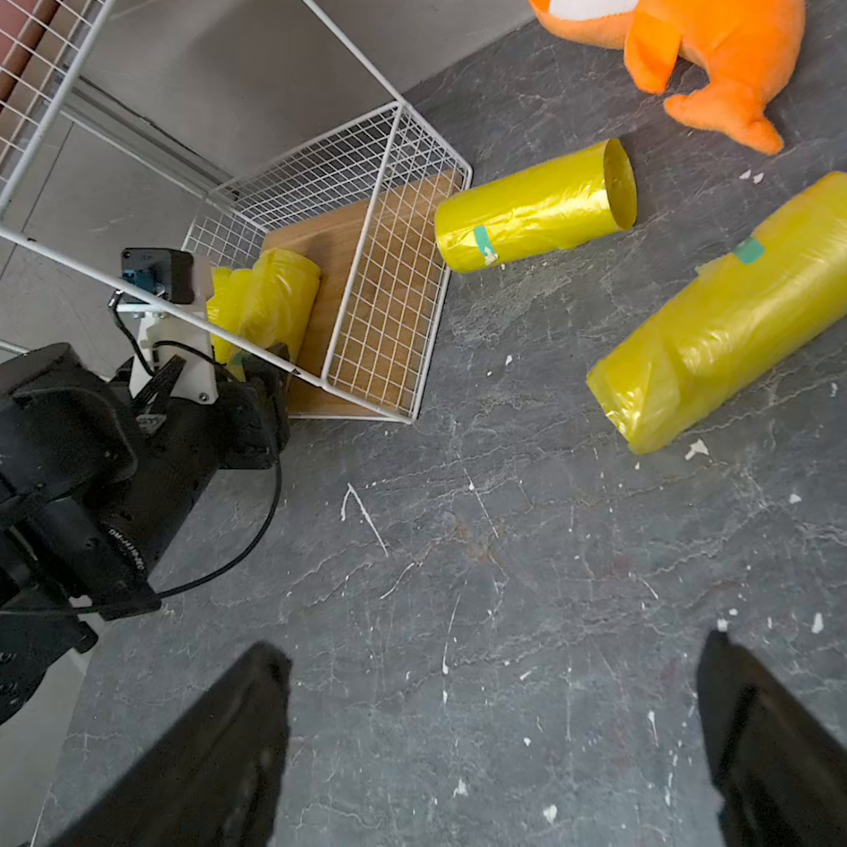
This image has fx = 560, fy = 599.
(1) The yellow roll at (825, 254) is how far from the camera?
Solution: The camera depth at the yellow roll at (825, 254) is 22.2 cm.
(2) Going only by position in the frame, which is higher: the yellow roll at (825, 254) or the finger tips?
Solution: In the frame, the yellow roll at (825, 254) appears higher than the finger tips.
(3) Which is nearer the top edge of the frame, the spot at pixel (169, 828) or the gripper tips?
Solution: The gripper tips are closer to the top edge than the spot at pixel (169, 828).
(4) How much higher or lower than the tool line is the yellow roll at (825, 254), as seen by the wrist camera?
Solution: The vertical component of the yellow roll at (825, 254)'s offset from the gripper axis, in the wrist image, is 2.0 cm up.
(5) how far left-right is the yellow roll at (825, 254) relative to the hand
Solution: Seen from the wrist camera, the yellow roll at (825, 254) is offset from the fingertips by 12.5 cm right.
